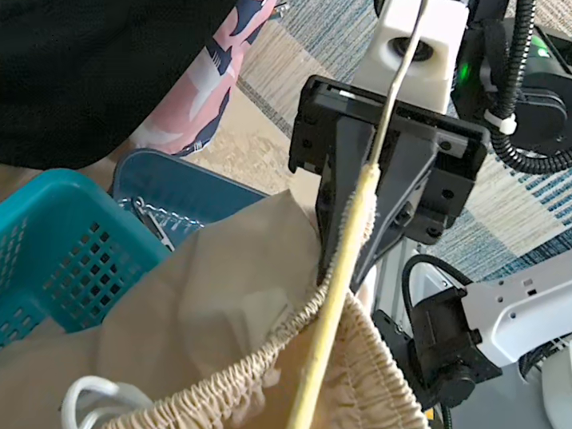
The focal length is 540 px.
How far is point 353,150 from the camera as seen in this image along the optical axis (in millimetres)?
253

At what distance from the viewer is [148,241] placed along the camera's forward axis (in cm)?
37.6

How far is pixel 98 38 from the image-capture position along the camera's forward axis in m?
0.336

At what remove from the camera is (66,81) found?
0.357 meters

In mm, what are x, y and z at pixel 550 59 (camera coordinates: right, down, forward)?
(161, -91, 337)

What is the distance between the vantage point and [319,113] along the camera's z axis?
28.6cm

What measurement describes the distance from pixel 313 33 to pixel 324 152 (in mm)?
493

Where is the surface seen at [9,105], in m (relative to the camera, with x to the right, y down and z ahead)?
(-0.200, -0.074, 0.365)

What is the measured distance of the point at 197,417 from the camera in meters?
0.135

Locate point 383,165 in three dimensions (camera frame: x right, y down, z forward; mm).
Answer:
(45, -23, 260)

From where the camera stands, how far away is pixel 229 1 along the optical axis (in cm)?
34.1

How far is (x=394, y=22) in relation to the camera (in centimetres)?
25.2

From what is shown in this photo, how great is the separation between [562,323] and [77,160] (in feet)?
1.464

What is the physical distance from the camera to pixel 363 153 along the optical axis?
0.252m

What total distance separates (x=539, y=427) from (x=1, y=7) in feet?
2.653

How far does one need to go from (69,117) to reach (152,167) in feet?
0.360

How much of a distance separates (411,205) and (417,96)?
53 mm
